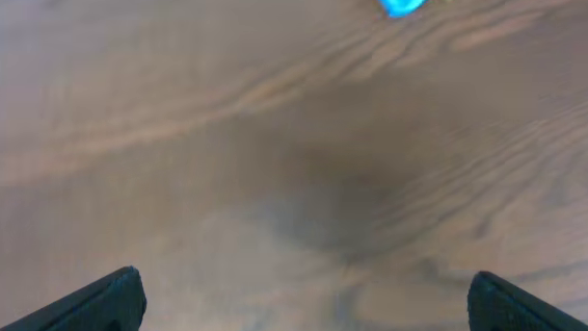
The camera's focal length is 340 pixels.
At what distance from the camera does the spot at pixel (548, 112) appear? 11.9 inches.
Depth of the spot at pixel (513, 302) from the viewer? 2.8 inches.
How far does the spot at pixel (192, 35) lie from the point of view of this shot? 14.9 inches.
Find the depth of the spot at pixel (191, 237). 11.0 inches.
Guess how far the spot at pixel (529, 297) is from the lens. 2.9 inches.
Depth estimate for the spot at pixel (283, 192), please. 11.4 inches.
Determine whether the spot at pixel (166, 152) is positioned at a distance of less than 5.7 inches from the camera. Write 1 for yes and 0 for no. 0
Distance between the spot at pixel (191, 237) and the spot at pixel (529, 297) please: 9.8 inches.
